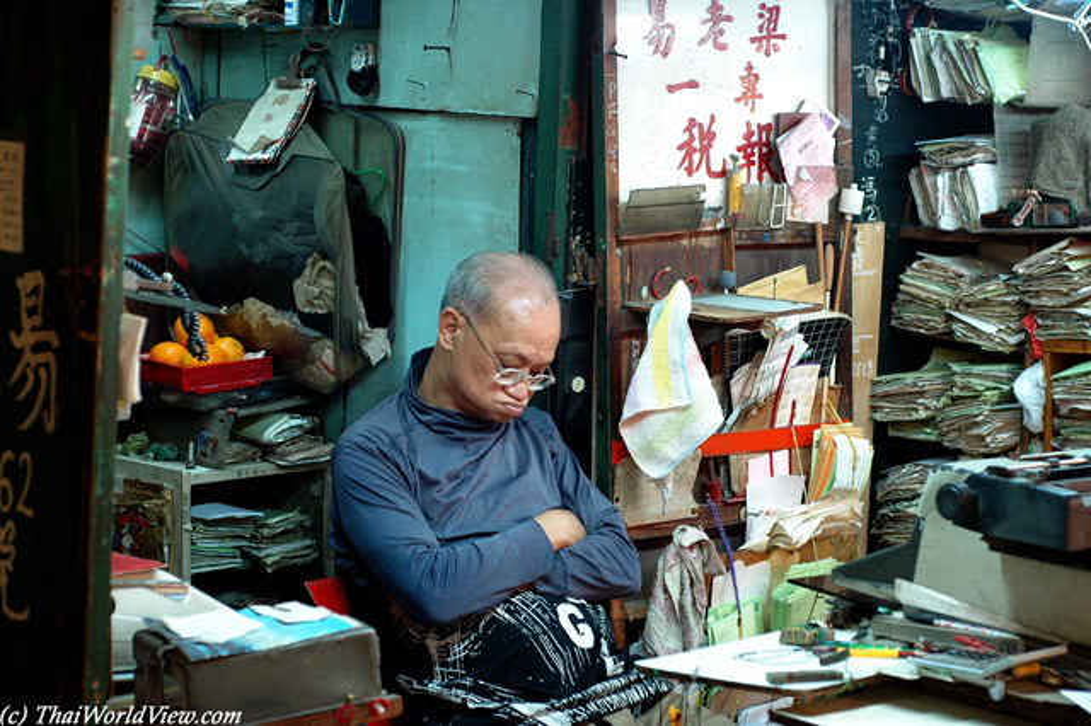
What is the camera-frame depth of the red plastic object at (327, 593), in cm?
342.2
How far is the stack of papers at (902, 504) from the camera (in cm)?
533.2
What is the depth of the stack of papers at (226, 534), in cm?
505.9
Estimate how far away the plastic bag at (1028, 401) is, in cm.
501.2
